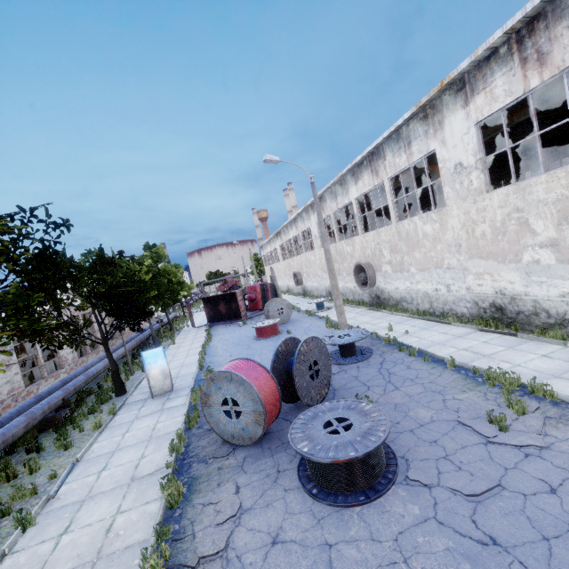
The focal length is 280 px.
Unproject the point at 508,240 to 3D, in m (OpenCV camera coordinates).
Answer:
(8.28, -1.63, 10.54)

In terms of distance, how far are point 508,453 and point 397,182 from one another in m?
18.2

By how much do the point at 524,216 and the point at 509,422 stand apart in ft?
24.0

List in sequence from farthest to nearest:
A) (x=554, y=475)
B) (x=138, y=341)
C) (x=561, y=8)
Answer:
(x=138, y=341), (x=561, y=8), (x=554, y=475)

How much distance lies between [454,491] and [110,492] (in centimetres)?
745

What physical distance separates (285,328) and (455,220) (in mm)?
12507

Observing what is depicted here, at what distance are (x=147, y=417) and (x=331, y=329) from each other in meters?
10.7

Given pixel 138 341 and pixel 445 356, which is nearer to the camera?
pixel 445 356

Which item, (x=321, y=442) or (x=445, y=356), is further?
(x=445, y=356)

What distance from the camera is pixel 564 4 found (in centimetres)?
766

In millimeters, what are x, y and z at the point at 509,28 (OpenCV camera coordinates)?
(6826, -7769, 8617)

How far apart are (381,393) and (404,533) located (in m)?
4.41

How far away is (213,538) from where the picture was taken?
194 inches

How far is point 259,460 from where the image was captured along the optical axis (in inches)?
266

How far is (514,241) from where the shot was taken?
10.3 m

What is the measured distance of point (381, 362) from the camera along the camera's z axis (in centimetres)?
1083

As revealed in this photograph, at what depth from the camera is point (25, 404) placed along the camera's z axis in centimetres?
1141

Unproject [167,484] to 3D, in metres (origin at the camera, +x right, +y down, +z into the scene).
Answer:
(-2.55, 4.37, 6.20)

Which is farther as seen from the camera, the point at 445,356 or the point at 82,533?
the point at 445,356

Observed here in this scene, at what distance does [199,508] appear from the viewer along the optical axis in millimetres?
5680

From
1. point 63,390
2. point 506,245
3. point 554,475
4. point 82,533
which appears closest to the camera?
point 554,475

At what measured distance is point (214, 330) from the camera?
1057 inches

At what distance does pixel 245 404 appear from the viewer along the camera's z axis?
7.17 meters
